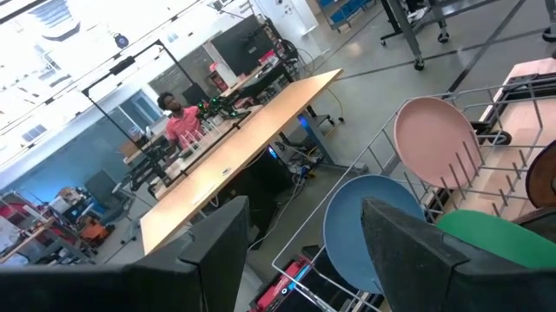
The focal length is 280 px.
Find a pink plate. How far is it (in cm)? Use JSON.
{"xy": [433, 129], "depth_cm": 58.1}
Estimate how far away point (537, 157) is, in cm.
33.0
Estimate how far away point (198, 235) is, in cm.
7.1
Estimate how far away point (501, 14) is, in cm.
295.5
